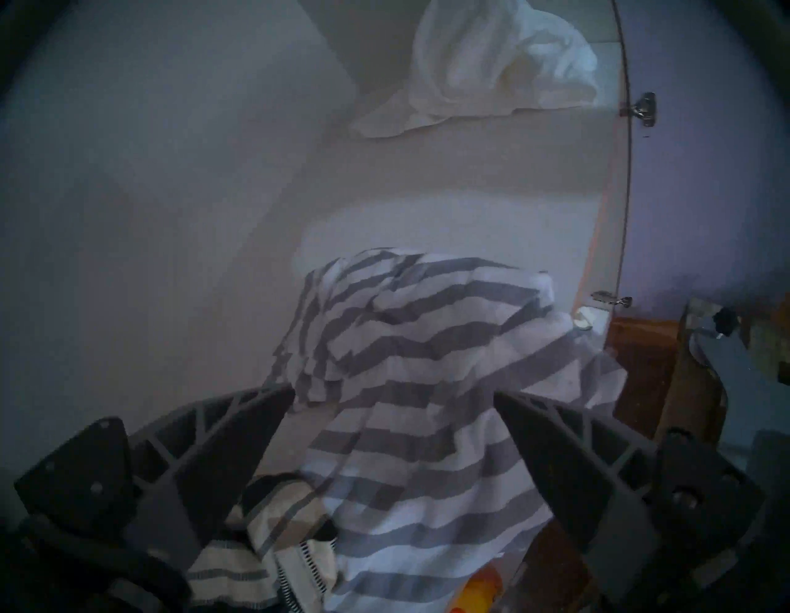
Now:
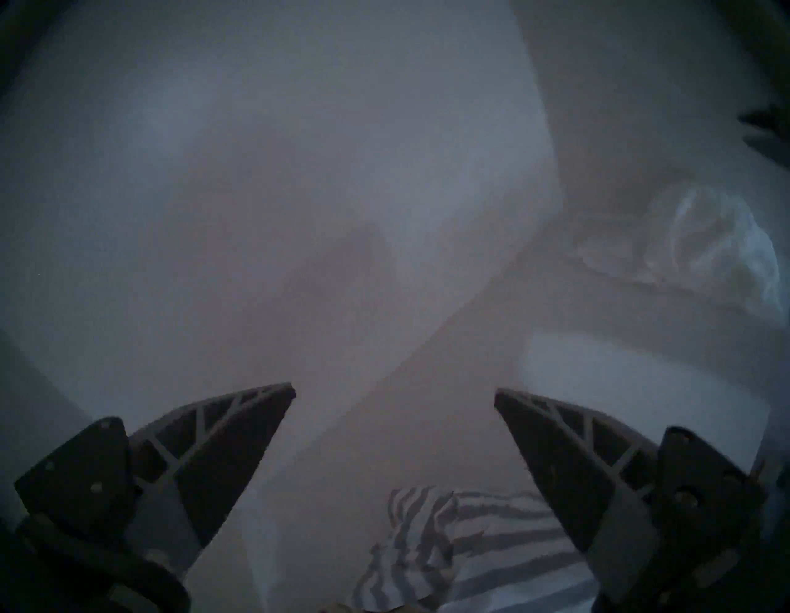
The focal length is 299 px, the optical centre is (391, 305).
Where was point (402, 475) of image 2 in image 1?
hidden
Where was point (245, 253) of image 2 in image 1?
out of view
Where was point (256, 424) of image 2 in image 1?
on the gripper
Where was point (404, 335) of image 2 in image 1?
[194, 276]
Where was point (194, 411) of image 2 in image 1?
on the gripper
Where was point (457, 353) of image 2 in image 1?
[245, 280]
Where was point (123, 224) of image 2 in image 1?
out of view
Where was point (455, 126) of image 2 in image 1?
[202, 35]
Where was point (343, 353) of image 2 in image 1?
[118, 310]
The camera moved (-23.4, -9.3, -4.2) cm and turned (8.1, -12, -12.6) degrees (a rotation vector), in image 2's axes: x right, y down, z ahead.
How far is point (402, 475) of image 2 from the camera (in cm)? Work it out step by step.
In image 1: hidden, so can't triangulate
Depth ≈ 41.3 cm
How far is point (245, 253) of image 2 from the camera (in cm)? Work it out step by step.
In image 1: out of view, so can't triangulate
Depth ≈ 38.2 cm
